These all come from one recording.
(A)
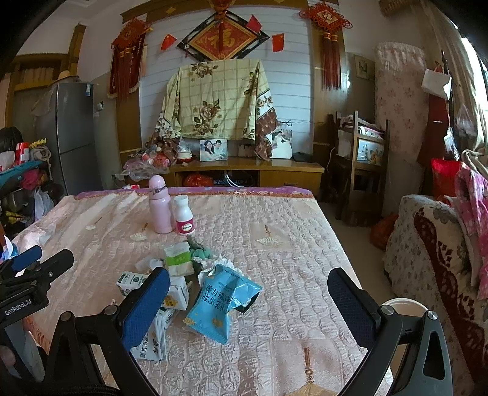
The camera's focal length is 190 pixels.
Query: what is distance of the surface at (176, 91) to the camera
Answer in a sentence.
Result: Measured from the camera, the surface at (176, 91) is 1.34 metres away.
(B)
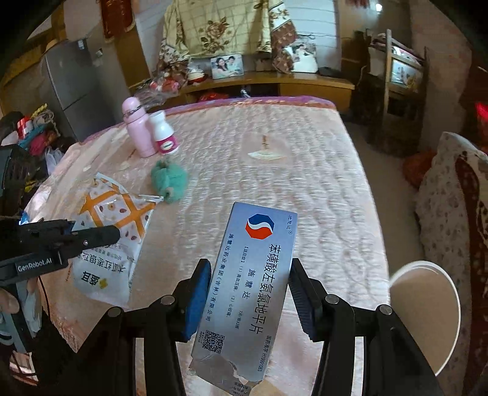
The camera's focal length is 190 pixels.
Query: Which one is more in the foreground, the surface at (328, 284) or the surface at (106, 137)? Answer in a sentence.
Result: The nearer to the camera, of the surface at (328, 284) and the surface at (106, 137), is the surface at (328, 284).
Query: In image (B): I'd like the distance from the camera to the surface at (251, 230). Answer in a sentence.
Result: In camera coordinates, the surface at (251, 230) has a depth of 0.12 metres.
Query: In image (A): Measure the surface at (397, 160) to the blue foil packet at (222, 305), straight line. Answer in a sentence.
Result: The straight-line distance between the surface at (397, 160) and the blue foil packet at (222, 305) is 1.70 metres.
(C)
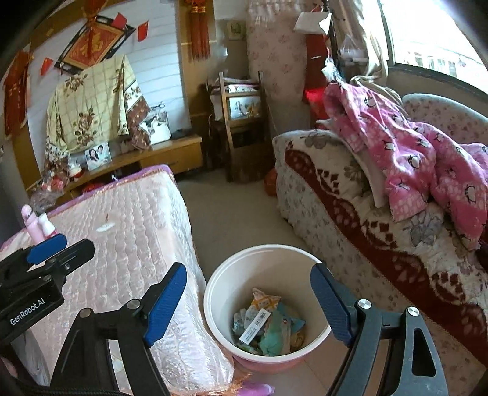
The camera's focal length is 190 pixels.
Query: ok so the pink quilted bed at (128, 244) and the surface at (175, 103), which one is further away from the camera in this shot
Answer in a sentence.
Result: Comparing the surface at (175, 103) and the pink quilted bed at (128, 244), the more distant object is the surface at (175, 103).
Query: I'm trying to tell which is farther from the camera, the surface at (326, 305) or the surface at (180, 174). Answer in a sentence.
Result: Between the surface at (326, 305) and the surface at (180, 174), the more distant from the lens is the surface at (180, 174).
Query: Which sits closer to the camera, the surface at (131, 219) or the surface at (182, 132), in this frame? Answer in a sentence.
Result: Depth-wise, of the surface at (131, 219) and the surface at (182, 132), the nearer is the surface at (131, 219).
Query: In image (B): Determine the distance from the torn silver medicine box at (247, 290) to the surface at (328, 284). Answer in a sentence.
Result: A string stretched from the torn silver medicine box at (247, 290) to the surface at (328, 284) would measure 0.14 metres.
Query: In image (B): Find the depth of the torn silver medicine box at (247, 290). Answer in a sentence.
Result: The camera is separated from the torn silver medicine box at (247, 290) by 0.10 metres.
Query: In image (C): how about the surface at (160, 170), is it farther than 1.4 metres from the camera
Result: No.
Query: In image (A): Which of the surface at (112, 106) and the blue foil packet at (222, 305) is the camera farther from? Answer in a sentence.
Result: Between the surface at (112, 106) and the blue foil packet at (222, 305), the more distant from the lens is the surface at (112, 106).
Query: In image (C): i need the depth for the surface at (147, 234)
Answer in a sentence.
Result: The camera sees the surface at (147, 234) at a depth of 0.38 metres.
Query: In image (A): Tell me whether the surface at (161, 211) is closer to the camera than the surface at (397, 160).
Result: Yes.
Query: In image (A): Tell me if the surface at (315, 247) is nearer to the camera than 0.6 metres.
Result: Yes.
